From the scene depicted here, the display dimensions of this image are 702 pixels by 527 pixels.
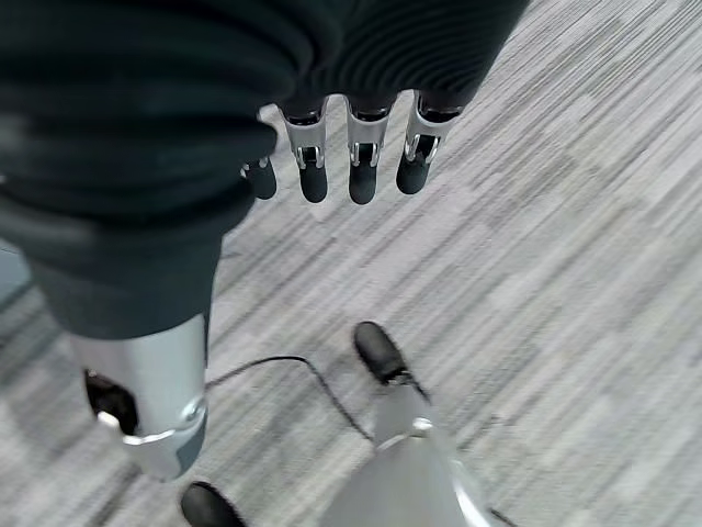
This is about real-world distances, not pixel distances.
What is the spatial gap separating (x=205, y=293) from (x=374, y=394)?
59.6 centimetres

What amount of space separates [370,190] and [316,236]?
0.51 meters

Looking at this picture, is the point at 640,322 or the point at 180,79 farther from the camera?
the point at 640,322

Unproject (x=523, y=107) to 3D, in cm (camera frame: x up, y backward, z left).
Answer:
(35.2, -71.2, -38.9)

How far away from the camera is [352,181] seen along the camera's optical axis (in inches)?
7.35

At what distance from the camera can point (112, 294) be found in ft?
0.16

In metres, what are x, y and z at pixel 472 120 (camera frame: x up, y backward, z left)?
(0.328, -0.718, -0.286)

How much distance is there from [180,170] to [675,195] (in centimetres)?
90.8

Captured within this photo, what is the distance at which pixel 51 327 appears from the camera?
689 millimetres

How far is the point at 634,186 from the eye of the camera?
2.166ft

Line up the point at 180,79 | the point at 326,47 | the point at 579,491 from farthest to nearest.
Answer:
the point at 579,491 → the point at 326,47 → the point at 180,79

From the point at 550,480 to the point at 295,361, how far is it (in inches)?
18.41

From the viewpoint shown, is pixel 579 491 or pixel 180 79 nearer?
pixel 180 79

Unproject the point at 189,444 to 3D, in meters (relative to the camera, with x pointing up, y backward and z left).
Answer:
(-0.040, -0.084, 0.035)

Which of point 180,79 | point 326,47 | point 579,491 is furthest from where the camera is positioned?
point 579,491

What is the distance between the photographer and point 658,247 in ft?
2.08

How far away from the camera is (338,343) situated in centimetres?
64.0

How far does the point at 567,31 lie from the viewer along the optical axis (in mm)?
743

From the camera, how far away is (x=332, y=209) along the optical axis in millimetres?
699

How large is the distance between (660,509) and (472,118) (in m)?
0.77

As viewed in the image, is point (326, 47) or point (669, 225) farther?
point (669, 225)

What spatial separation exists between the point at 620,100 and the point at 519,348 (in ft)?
1.81

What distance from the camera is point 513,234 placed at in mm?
660
